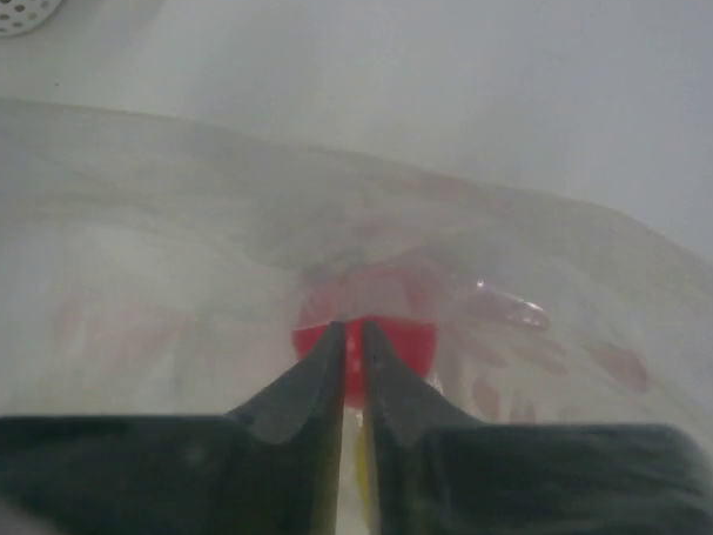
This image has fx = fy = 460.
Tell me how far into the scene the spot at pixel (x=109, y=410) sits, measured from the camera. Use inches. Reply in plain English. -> The distance from the camera to the spot at pixel (x=109, y=410) is 11.4 in.
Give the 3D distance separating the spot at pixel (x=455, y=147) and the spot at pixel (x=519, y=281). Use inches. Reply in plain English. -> Going straight from the spot at pixel (x=455, y=147) to the spot at pixel (x=519, y=281) covers 3.9 in.
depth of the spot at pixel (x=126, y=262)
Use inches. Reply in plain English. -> The camera is separated from the spot at pixel (x=126, y=262) by 12.1 in.
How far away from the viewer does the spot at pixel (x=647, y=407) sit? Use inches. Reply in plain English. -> Measured from the camera, the spot at pixel (x=647, y=407) is 11.4 in away.
